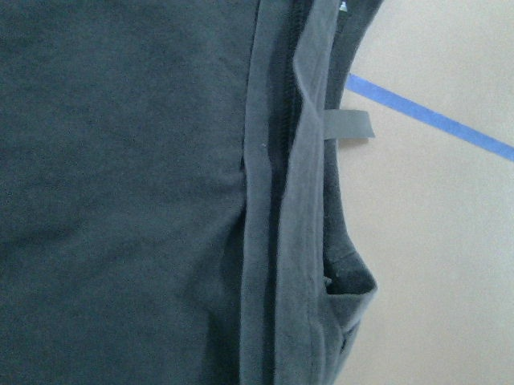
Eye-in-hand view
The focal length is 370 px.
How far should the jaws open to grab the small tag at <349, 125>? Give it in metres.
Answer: About 0.016 metres across.
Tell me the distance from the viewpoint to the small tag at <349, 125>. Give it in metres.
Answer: It's 0.204 metres away.
